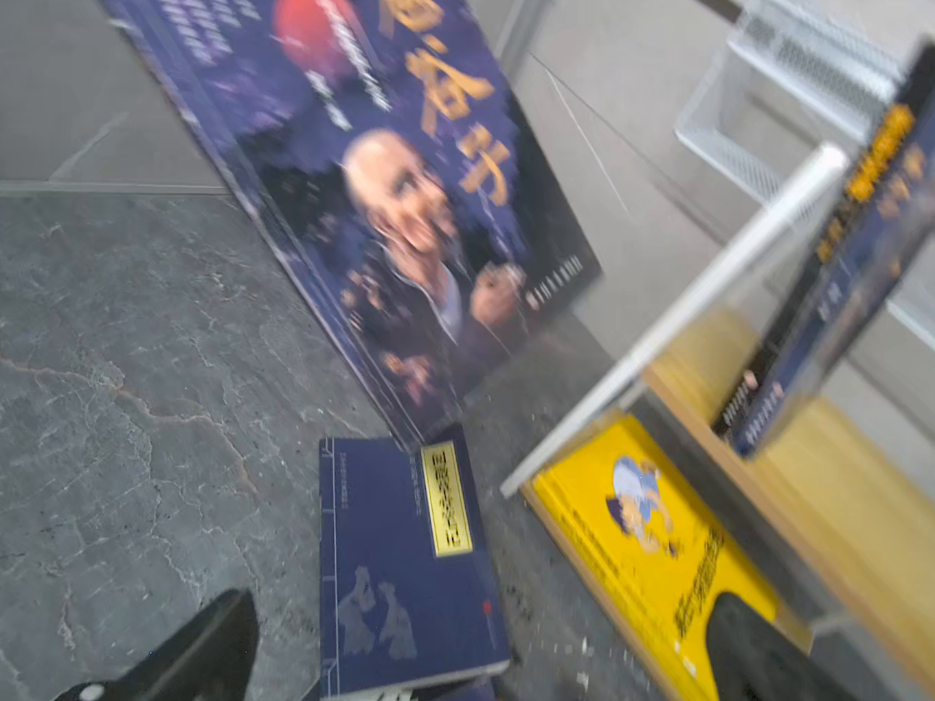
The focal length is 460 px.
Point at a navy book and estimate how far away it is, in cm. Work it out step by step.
Pixel: (412, 626)
Opposite edges: (322, 571), (488, 554)
Span in pixels = sqrt((488 - 322)^2 + (571 - 554)^2) = 167 px
Actual span: about 12.8 cm
Distance from the camera = focal length * actual span / span in pixels = 460 * 12.8 / 167 = 35.3 cm
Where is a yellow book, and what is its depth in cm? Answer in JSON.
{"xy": [650, 543], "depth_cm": 42.0}
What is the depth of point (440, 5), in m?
0.228
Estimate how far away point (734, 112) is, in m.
0.553
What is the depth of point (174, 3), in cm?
16.6
